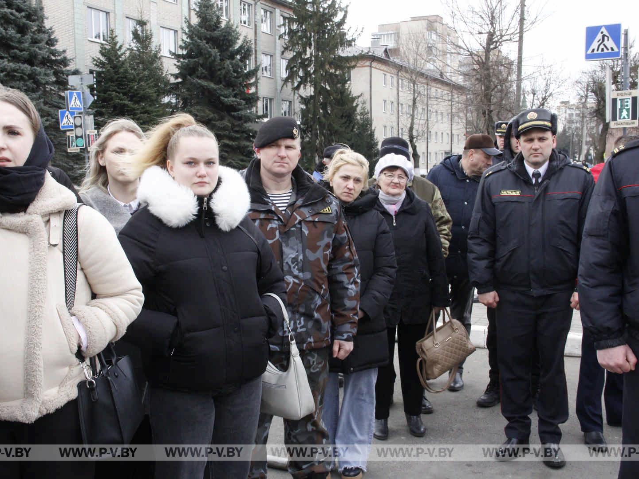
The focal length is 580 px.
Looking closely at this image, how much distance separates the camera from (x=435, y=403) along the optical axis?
532 centimetres

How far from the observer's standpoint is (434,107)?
6038cm

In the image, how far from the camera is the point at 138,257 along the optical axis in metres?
2.64

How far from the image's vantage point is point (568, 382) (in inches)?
223

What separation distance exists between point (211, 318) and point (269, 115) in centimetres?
4080

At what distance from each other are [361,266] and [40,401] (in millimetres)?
2348

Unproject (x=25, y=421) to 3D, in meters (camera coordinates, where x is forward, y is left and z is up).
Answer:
(2.11, 1.07, -0.66)

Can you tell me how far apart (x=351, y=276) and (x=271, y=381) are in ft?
2.90

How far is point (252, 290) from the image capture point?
9.15 feet

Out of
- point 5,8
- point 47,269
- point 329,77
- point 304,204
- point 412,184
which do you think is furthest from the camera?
point 329,77

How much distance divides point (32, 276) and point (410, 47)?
45749 mm

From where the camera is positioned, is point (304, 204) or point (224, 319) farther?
point (304, 204)

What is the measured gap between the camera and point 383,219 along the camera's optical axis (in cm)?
414

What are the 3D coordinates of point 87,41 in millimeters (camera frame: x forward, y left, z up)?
(28351, 11381, 9705)

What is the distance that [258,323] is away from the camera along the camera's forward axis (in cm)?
276

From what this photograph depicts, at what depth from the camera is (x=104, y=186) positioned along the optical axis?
3.87m

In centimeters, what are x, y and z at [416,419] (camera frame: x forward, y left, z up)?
(468, -78, -144)

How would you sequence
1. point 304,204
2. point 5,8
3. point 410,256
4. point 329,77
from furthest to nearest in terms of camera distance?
1. point 329,77
2. point 5,8
3. point 410,256
4. point 304,204

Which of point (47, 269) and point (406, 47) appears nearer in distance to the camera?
point (47, 269)

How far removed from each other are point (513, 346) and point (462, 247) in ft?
5.58

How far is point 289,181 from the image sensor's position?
3.60 metres

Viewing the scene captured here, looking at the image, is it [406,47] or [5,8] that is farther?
[406,47]

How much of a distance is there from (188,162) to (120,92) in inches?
949
